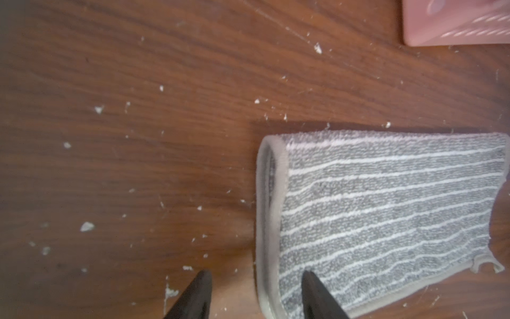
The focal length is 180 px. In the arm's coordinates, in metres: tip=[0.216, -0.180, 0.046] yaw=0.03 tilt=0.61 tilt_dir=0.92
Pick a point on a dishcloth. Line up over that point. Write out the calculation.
Dishcloth: pixel (386, 207)
Going straight down, the gripper lands at: (241, 248)
Offset right in the picture ~ 0.122 m
Offset up in the picture ~ 0.016 m
Picture right, in the arm's axes = (cos(yaw), sin(yaw)) = (cos(0.03), sin(0.03)) = (1.000, 0.030)
Picture up, in the arm's axes = (-sin(yaw), cos(yaw)) = (-0.030, 1.000)
Move = offset right * picture right + offset up * picture up = 0.122 * (1.000, 0.030) + 0.016 * (-0.030, 1.000) = (0.122, 0.020) m
Goal = tip + move = (0.216, -0.180) + (0.122, 0.020) = (0.338, -0.160) m
Length of the move = sqrt(0.122**2 + 0.020**2) = 0.124 m
Already lined up (within 0.02 m)? 0.124 >= 0.02, so no
